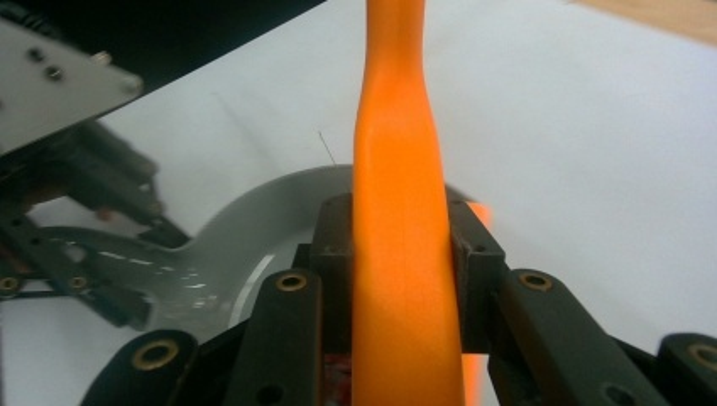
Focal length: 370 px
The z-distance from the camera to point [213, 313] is 20.7 cm.
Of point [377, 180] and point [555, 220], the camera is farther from point [555, 220].
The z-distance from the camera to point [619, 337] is 16.9 cm.
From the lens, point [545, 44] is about 29.4 cm away.
